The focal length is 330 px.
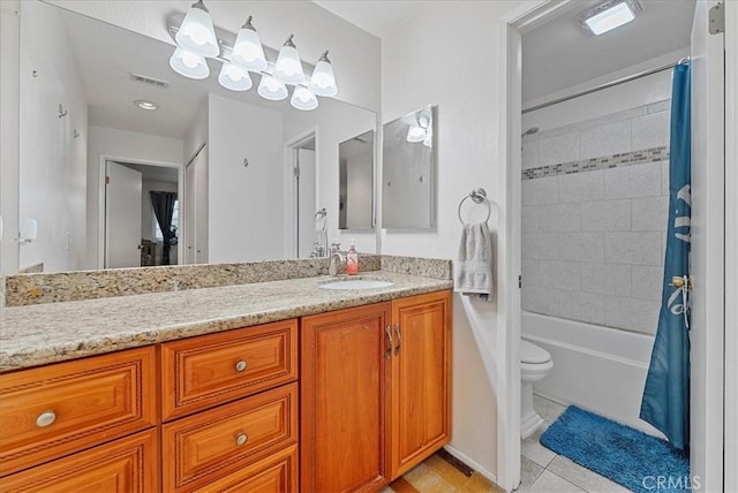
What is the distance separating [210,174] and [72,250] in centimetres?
59

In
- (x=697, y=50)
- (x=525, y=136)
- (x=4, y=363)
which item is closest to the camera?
(x=4, y=363)

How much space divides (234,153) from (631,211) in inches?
100

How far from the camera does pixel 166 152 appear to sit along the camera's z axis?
4.66 feet

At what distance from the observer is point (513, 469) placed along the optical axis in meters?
1.45

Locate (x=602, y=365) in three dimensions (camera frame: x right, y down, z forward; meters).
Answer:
(1.49, 0.76, 2.11)

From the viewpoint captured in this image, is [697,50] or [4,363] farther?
[697,50]

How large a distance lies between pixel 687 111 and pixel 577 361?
5.11 feet

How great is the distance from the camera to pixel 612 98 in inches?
92.0

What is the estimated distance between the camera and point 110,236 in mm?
1303

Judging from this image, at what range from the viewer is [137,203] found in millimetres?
1374

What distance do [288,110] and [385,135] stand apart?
0.60 metres

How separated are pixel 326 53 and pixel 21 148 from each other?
1.39 m

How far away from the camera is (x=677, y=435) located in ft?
5.28

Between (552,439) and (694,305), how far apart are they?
1.08 metres

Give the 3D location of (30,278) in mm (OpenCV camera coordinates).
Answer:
(-1130, 106, 1101)

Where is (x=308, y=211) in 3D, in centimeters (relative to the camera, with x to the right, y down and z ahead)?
(-35, -20, 189)

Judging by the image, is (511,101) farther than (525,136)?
No

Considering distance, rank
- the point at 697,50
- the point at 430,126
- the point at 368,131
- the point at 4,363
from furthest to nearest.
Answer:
the point at 368,131 > the point at 430,126 > the point at 697,50 > the point at 4,363

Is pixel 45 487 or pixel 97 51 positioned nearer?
pixel 45 487

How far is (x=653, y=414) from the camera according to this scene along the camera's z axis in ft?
5.64

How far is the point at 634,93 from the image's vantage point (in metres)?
2.23

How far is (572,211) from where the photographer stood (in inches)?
101
